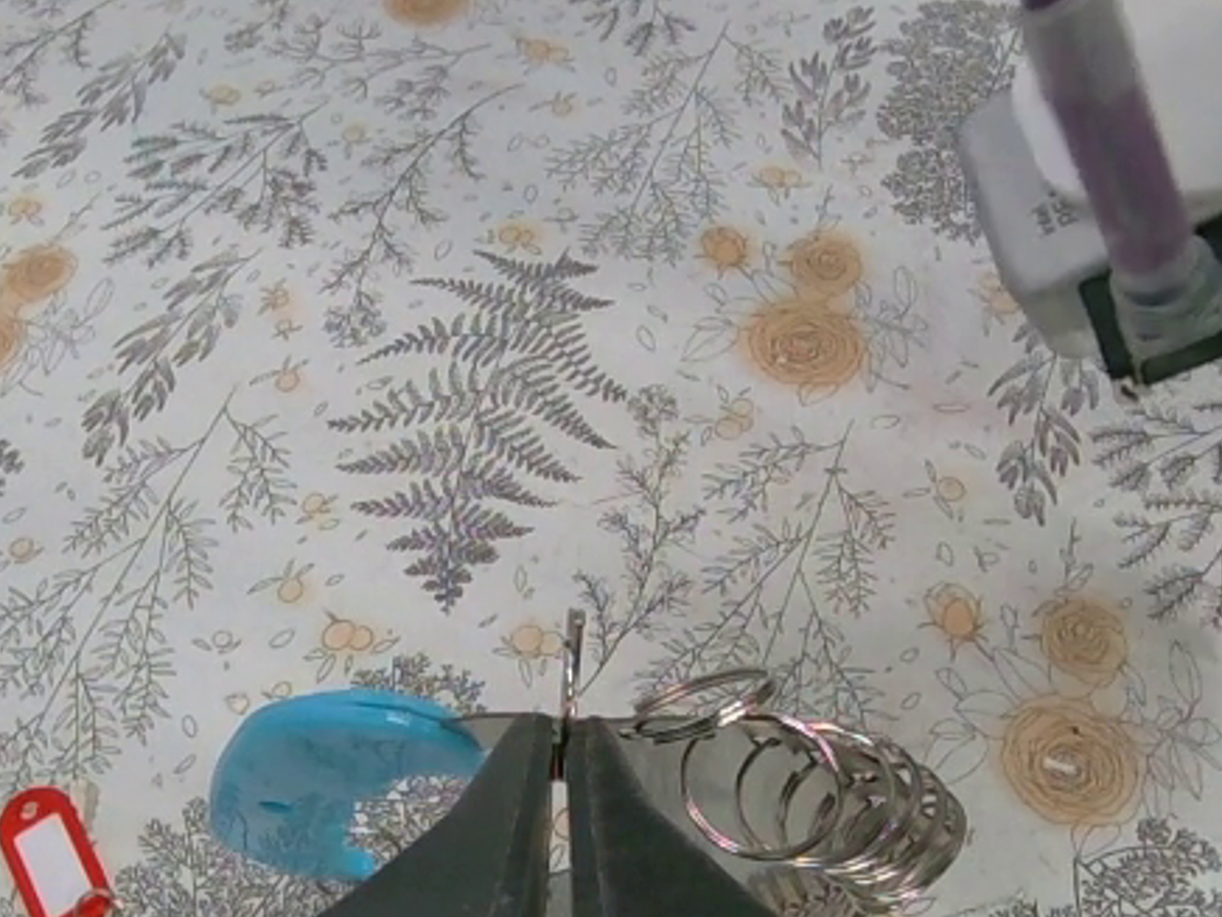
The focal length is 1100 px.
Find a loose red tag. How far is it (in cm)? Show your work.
Position in the image: (51, 856)
Opposite edges: (12, 881), (94, 845)
Size in the image = √((94 − 12)² + (881 − 845)²) = 90 px
True size ≈ 2.4 cm
Distance from the camera = focal length × true size / size in the image = 1100 × 2.4 / 90 = 29.3 cm
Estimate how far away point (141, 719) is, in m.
0.332
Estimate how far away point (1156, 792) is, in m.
0.309
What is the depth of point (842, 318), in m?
0.400
